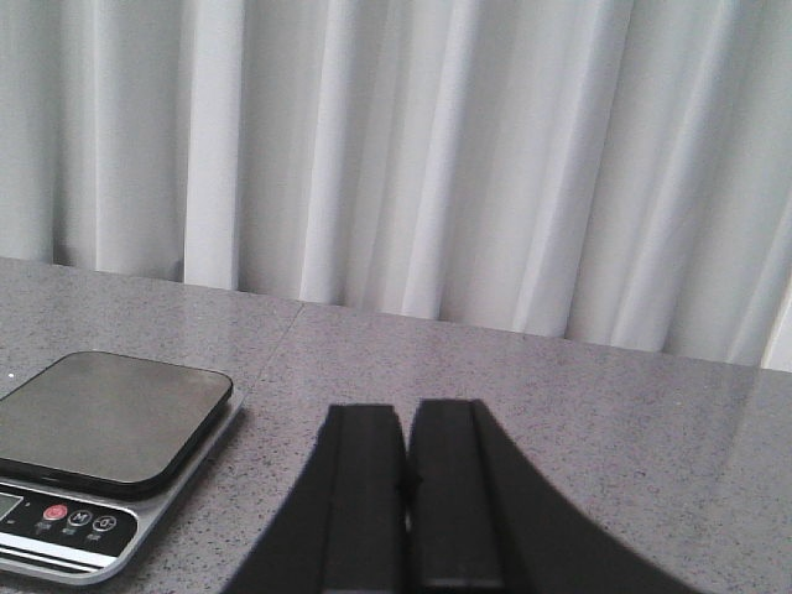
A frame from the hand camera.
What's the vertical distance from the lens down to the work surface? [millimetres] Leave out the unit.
276
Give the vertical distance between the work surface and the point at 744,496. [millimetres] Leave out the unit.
0
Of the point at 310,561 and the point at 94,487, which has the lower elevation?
point at 94,487
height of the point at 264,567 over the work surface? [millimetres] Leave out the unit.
223
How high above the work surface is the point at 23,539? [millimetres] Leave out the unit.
21
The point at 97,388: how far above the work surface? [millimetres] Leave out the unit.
37
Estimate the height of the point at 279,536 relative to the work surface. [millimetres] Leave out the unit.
223
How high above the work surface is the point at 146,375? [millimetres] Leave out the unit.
37
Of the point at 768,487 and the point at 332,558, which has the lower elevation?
point at 768,487
